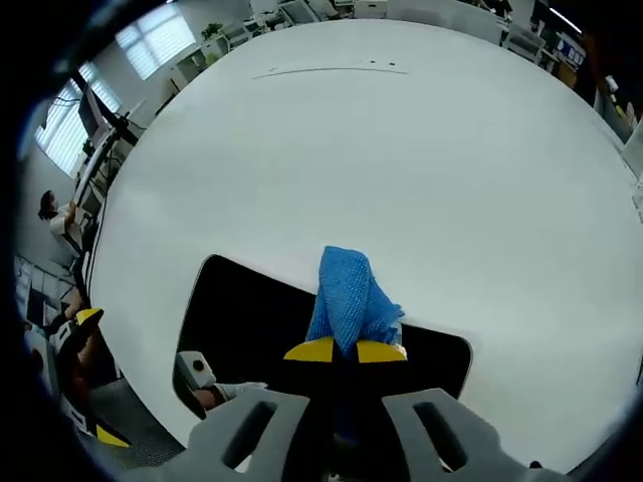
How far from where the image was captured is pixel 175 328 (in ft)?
0.498

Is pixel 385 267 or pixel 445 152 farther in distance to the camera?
pixel 445 152

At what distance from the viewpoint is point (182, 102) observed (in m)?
0.367

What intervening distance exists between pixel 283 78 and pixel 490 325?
435 millimetres

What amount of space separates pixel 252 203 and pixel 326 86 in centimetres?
20.8

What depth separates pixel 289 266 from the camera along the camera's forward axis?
0.506 ft

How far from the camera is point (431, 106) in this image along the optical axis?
0.199m

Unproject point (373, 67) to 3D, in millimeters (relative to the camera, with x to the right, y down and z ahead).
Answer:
(67, -289, 252)

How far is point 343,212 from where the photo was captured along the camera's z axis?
164 millimetres

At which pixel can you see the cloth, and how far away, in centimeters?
(350, 293), 10.7 centimeters

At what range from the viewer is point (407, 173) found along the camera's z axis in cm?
16.8

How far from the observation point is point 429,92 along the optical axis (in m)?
0.211

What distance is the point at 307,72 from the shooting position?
27.3 cm

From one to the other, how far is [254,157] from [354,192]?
121 mm

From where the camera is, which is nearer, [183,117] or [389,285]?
[389,285]

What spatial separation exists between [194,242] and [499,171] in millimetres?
318

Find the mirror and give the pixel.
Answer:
(251, 326)

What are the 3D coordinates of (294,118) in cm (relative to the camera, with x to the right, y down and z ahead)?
(-4.5, -15.1, 22.0)

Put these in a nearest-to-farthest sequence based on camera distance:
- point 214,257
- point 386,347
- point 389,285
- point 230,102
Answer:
point 386,347, point 389,285, point 214,257, point 230,102
